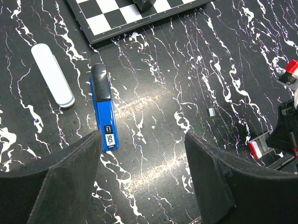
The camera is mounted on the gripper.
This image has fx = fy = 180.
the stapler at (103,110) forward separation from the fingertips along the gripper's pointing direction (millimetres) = 115
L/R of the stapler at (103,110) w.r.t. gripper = left
